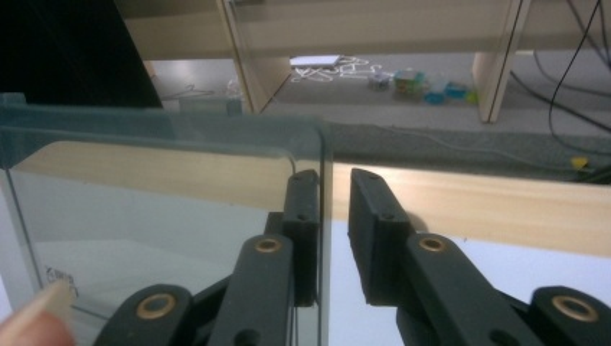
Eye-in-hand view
> which one is more distant the point at [479, 78] or the point at [458, 43]
the point at [479, 78]
> what is distance between the point at [107, 72] and the point at [542, 88]
roughly 1.99 metres
> How far away from the viewer does the point at [542, 88] sit?
roughly 1.57 metres
> Estimate how far from the lens the point at [46, 59] is.
roughly 1.01 metres
> Where along the depth axis is the point at [107, 72], counting from the camera?
roughly 1.16 metres
